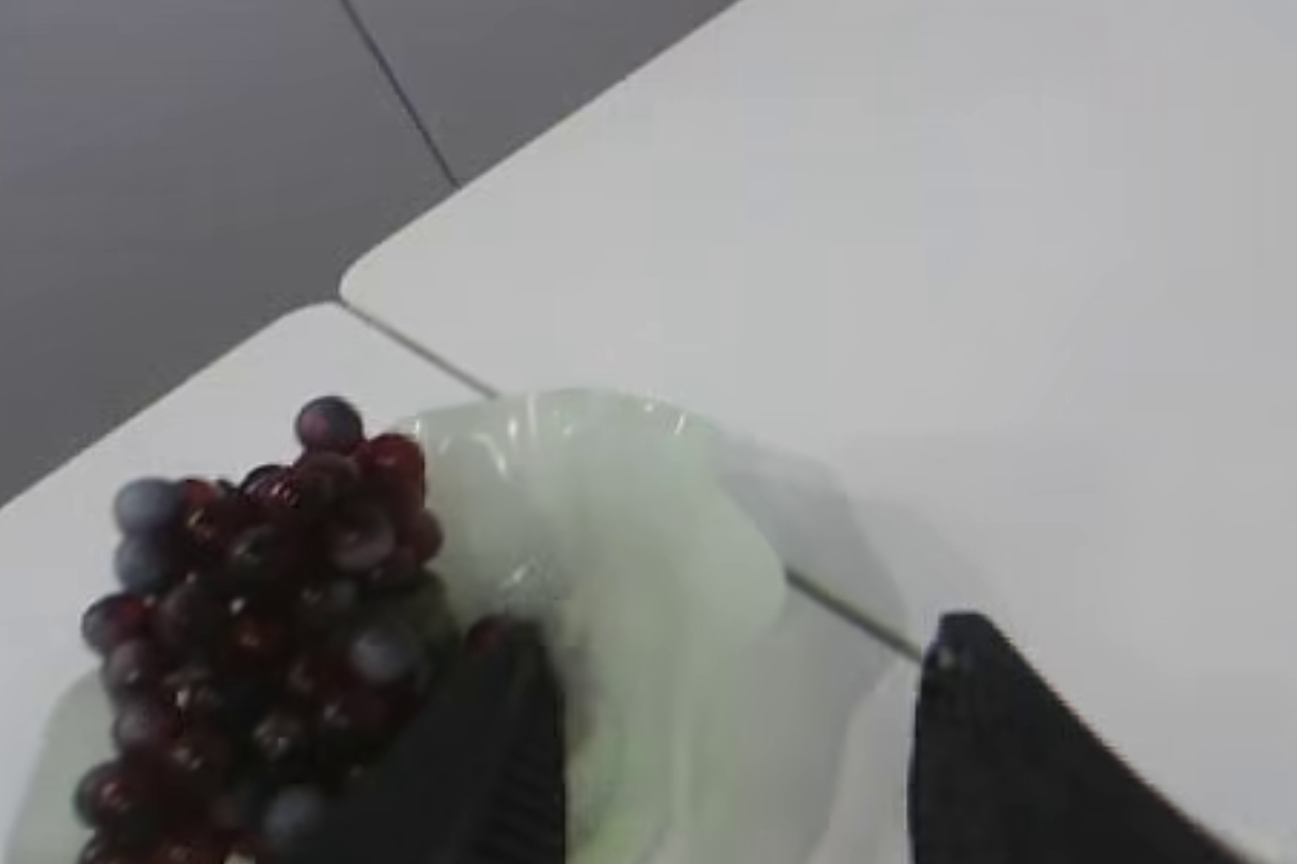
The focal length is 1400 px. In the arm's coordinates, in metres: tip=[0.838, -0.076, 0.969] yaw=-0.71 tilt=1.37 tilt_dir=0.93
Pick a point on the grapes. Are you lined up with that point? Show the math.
Grapes: pixel (251, 650)
Going straight down, the gripper lands: below the image
Error right in the image: about -0.170 m
Error up in the image: about 0.168 m
Image right, in the arm's axes = (cos(yaw), sin(yaw)) = (cos(-0.71), sin(-0.71)) = (0.758, -0.652)
Image up, in the arm's axes = (-sin(yaw), cos(yaw)) = (0.652, 0.758)
Move = error right * image right + error up * image up = -0.170 * (0.758, -0.652) + 0.168 * (0.652, 0.758) = (-0.019, 0.238) m
Target = tip + move = (0.838, -0.076) + (-0.019, 0.238) = (0.819, 0.162) m
Distance to move = sqrt((-0.019)^2 + 0.238^2) = 0.239 m
Lined up (within 0.02 m)? 0.239 >= 0.02, so no
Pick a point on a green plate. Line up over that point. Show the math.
Green plate: pixel (652, 589)
Going straight down, the gripper lands: below the image
Error right in the image: about -0.081 m
Error up in the image: about 0.210 m
Image right, in the arm's axes = (cos(yaw), sin(yaw)) = (cos(-0.71), sin(-0.71)) = (0.758, -0.652)
Image up, in the arm's axes = (-sin(yaw), cos(yaw)) = (0.652, 0.758)
Move = error right * image right + error up * image up = -0.081 * (0.758, -0.652) + 0.210 * (0.652, 0.758) = (0.076, 0.212) m
Target = tip + move = (0.838, -0.076) + (0.076, 0.212) = (0.914, 0.136) m
Distance to move = sqrt(0.076^2 + 0.212^2) = 0.225 m
Lined up to begin with (within 0.02 m)? 0.225 >= 0.02, so no
